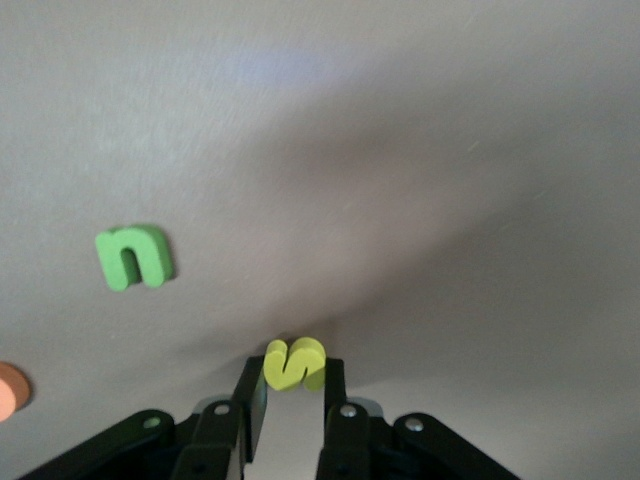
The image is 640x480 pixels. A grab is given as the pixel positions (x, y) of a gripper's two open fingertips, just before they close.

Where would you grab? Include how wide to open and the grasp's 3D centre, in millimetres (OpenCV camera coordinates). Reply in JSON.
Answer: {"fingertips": [[82, 262], [194, 246]], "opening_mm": 47, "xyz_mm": [-74, 5, 154]}

